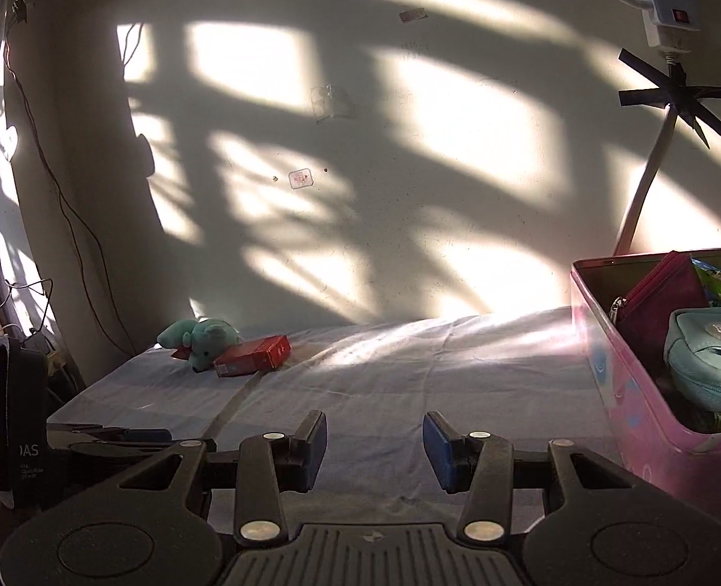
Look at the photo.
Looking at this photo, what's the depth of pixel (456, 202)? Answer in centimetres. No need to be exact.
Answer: 43 cm
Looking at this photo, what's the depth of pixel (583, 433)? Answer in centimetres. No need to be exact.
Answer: 22 cm
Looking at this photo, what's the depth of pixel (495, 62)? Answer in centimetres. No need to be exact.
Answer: 36 cm
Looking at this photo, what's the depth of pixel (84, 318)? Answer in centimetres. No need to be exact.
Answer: 67 cm
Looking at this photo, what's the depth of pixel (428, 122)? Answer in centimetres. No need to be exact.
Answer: 41 cm
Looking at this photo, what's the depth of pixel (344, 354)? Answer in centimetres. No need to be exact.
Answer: 44 cm
